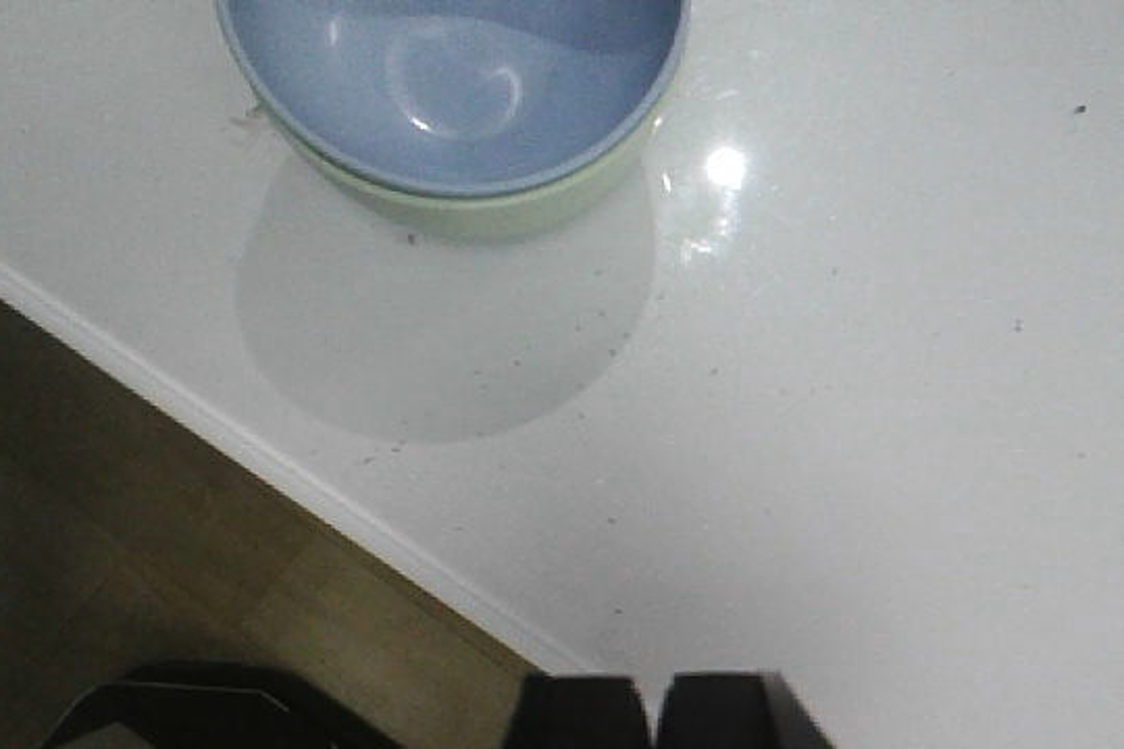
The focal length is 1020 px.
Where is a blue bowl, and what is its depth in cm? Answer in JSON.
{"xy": [429, 98], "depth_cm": 36.9}
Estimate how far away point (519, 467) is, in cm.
33.3
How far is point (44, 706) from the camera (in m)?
1.074
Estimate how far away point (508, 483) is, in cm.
33.2
